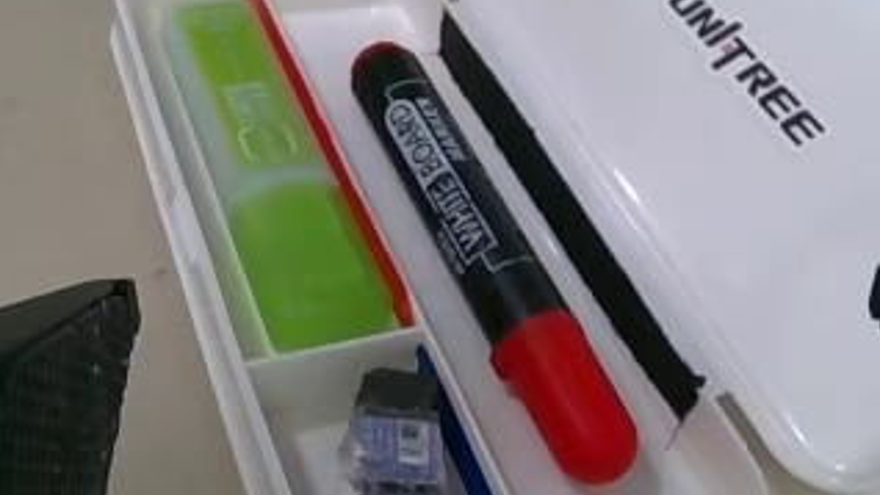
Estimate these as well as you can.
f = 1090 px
Question: I want to know how far the red marker at (543, 355) is from the green marker at (291, 228).
Options: 63mm | 30mm
Answer: 63mm

Question: width of the green marker at (291, 228)?
Options: 96mm | 51mm | 27mm | 14mm
Answer: 27mm

Question: So how far away from us is the green marker at (291, 228) in this picture?
Options: 243mm | 520mm | 166mm | 356mm
Answer: 243mm

Question: Quick check: width of the red marker at (543, 355)? I need it in mm.
Answer: 18mm

